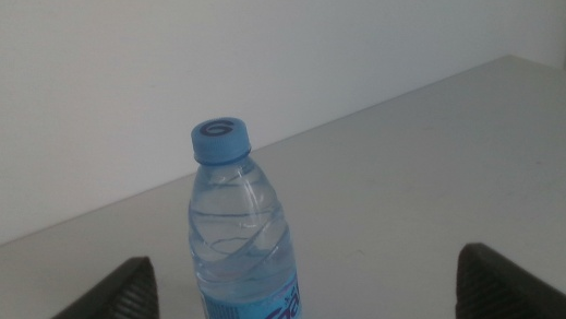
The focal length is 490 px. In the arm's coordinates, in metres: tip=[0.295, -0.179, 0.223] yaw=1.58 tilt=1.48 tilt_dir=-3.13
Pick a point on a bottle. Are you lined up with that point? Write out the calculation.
Bottle: at (242, 252)
Going straight down, the gripper lands: below the image
Gap right in the image ≈ -0.043 m
Gap up in the image ≈ 0.147 m
Image right, in the arm's axes = (cos(yaw), sin(yaw)) = (cos(1.58), sin(1.58)) = (-0.009, 1.000)
Image up, in the arm's axes = (-sin(yaw), cos(yaw)) = (-1.000, -0.009)
Move = gap right × image right + gap up × image up = -0.043 × (-0.009, 1.000) + 0.147 × (-1.000, -0.009) = (-0.147, -0.044) m
New position = tip + move = (0.295, -0.179) + (-0.147, -0.044) = (0.148, -0.223) m
Length of the move = √((-0.147)² + (-0.044)²) = 0.153 m
Lined up (within 0.02 m)? 0.153 ≥ 0.02, so no
